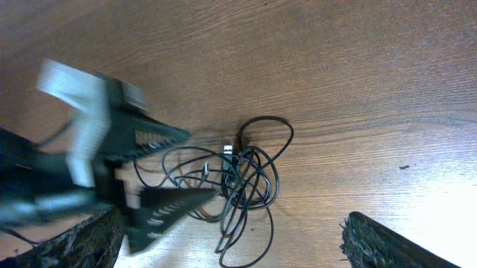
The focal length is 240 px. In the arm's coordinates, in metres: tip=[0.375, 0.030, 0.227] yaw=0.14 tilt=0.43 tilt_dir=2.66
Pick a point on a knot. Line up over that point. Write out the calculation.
Knot: at (242, 179)
Going straight down, the gripper lands at: (301, 129)
Offset right in the image ≈ -0.080 m
Offset up in the image ≈ -0.079 m
Image right, in the arm's axes = (cos(yaw), sin(yaw)) = (cos(0.14), sin(0.14)) = (0.990, 0.140)
Image up, in the arm's axes = (-sin(yaw), cos(yaw)) = (-0.140, 0.990)
Move = offset right × image right + offset up × image up = -0.080 × (0.990, 0.140) + (-0.079) × (-0.140, 0.990) = (-0.068, -0.089) m
New position = tip + move = (0.375, 0.030) + (-0.068, -0.089) = (0.307, -0.059) m
Length of the move = √((-0.068)² + (-0.089)²) = 0.112 m
Lined up before the move (within 0.02 m)? 0.112 ≥ 0.02, so no
